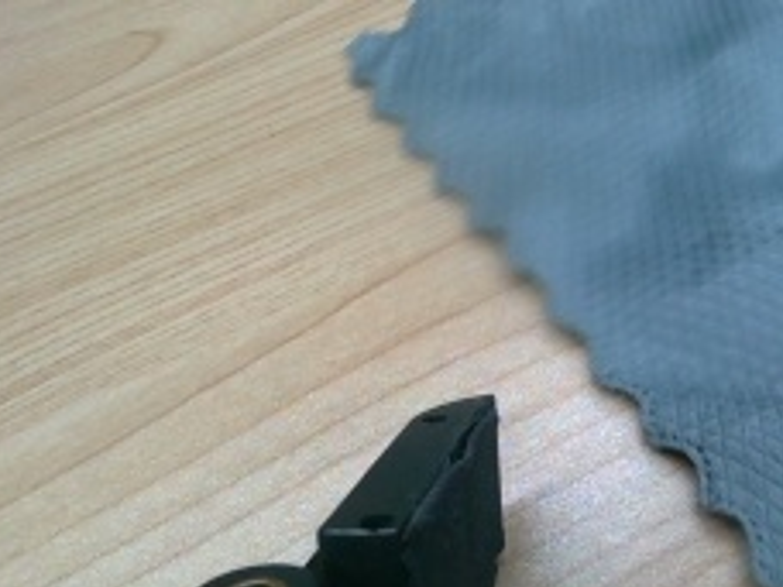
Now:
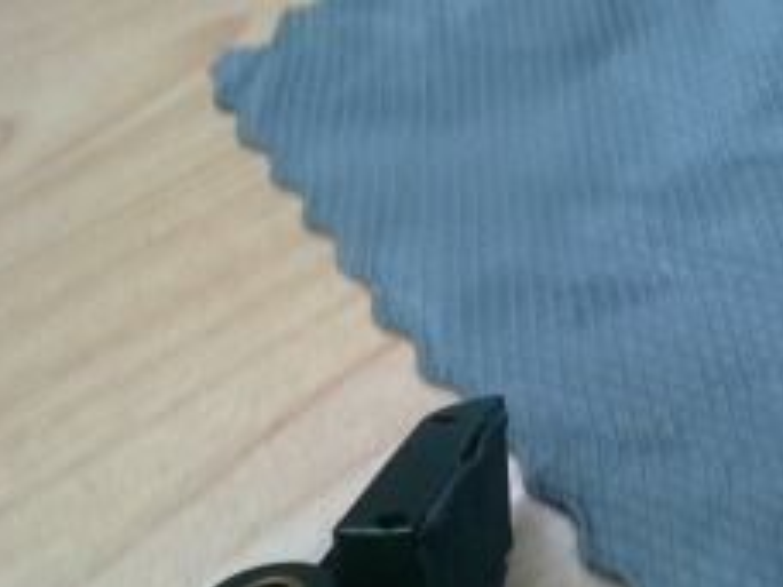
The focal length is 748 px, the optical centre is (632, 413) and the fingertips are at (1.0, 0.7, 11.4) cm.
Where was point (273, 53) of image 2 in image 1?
[405, 37]
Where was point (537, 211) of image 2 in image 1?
[656, 185]
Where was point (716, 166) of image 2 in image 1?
out of view
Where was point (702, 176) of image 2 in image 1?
out of view
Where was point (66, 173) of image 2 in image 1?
[206, 75]
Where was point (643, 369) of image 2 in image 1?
[754, 322]
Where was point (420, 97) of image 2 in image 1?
[545, 82]
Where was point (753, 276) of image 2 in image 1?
out of view
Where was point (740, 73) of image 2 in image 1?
out of view
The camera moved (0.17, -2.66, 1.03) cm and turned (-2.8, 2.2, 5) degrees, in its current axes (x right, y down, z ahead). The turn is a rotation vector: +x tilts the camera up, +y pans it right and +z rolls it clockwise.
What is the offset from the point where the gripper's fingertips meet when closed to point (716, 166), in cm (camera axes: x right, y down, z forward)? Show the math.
Match in image 1: out of view, so can't triangulate
Estimated depth ~ 14.2 cm
Right of the camera = (x - centre x) * depth / focal length = (716 - 632) * 14.2 / 748 = 1.6 cm
Down from the camera = (y - centre y) * depth / focal length = (166 - 413) * 14.2 / 748 = -4.7 cm
Offset = (right, down, depth) - fingertips = (1.6, -4.7, 14.2) - (1.0, 0.7, 11.4) = (0.6, -5.4, 2.8) cm
Between the fingers? no
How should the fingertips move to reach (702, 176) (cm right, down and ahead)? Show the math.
Match in image 1: out of view, so can't triangulate
Estimated depth ~ 14.1 cm
Right of the camera = (x - centre x) * depth / focal length = (702 - 632) * 14.1 / 748 = 1.3 cm
Down from the camera = (y - centre y) * depth / focal length = (176 - 413) * 14.1 / 748 = -4.5 cm
Offset = (right, down, depth) - fingertips = (1.3, -4.5, 14.1) - (1.0, 0.7, 11.4) = (0.3, -5.2, 2.7) cm
Between the fingers? no
